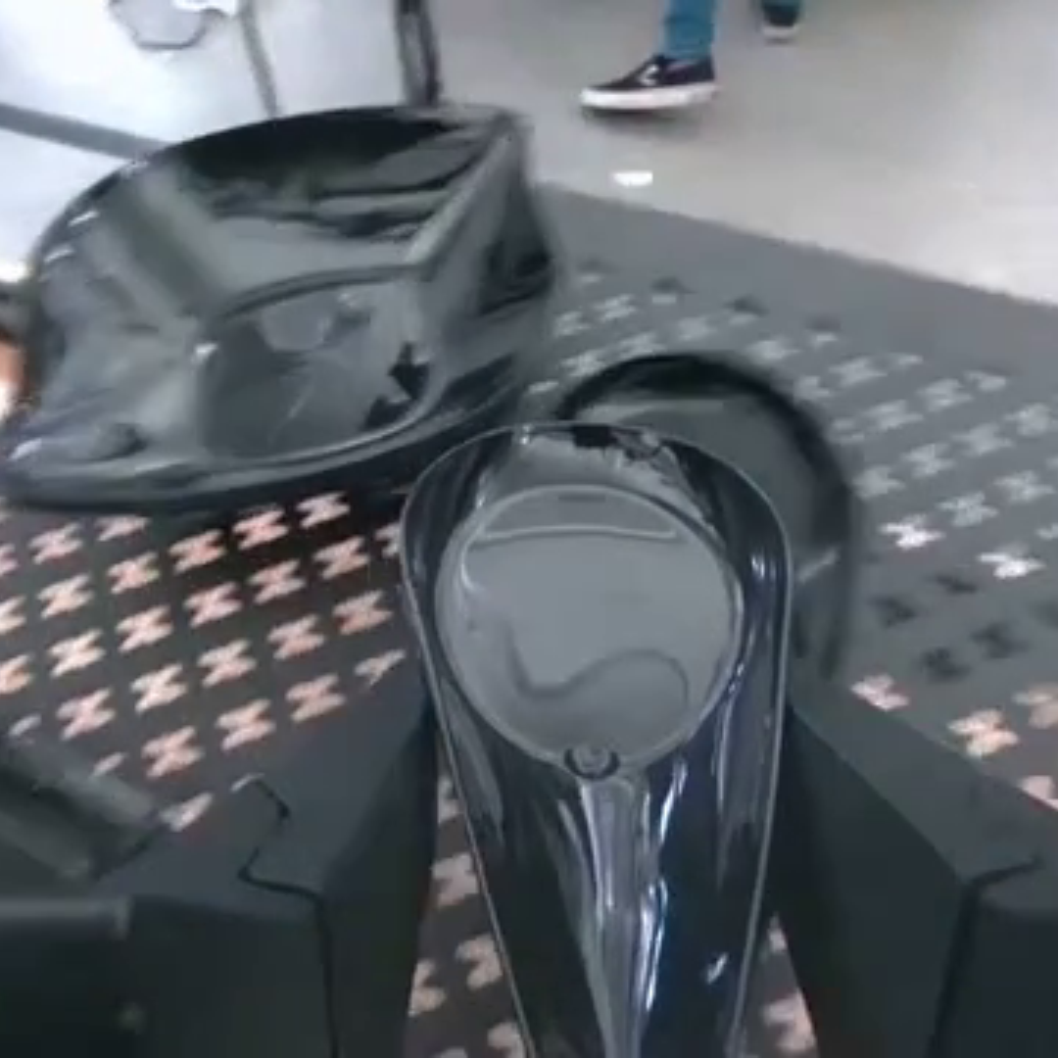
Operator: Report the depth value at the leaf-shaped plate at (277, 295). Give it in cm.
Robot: 16.8 cm.
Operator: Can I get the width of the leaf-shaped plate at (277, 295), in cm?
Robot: 8.9 cm.
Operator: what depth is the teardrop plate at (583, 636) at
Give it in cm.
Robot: 9.7 cm.
